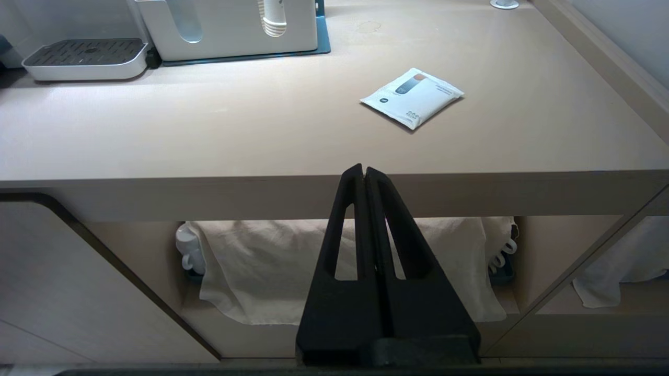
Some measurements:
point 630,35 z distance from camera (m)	0.52
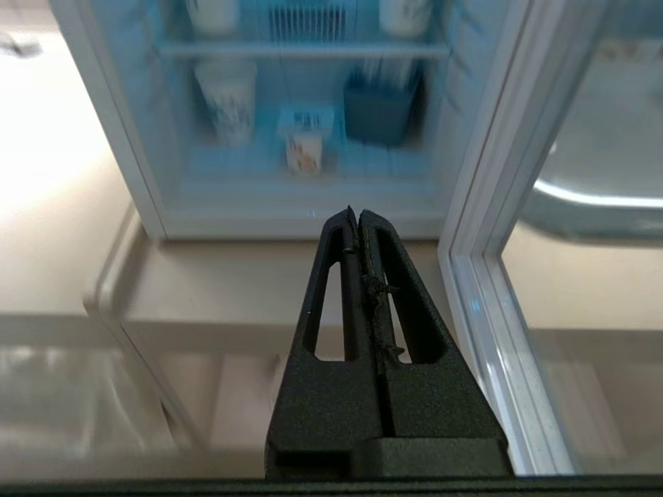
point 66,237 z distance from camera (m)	0.54
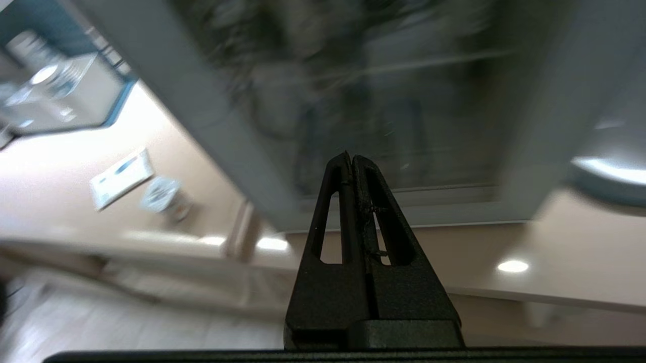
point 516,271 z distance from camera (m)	0.43
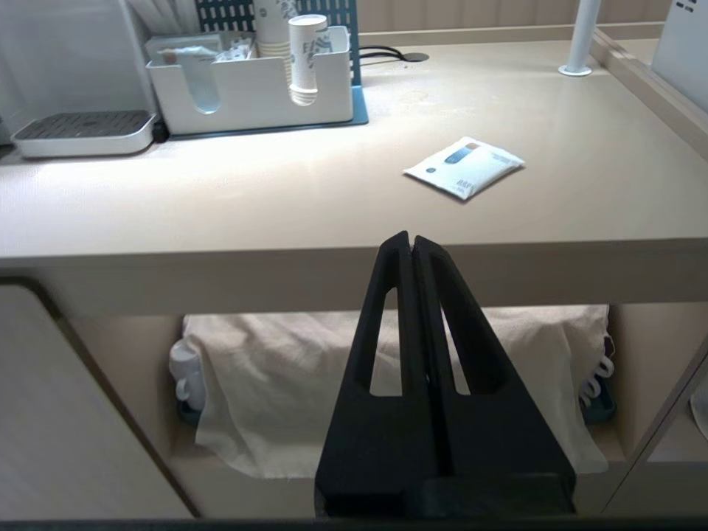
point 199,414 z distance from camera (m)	0.87
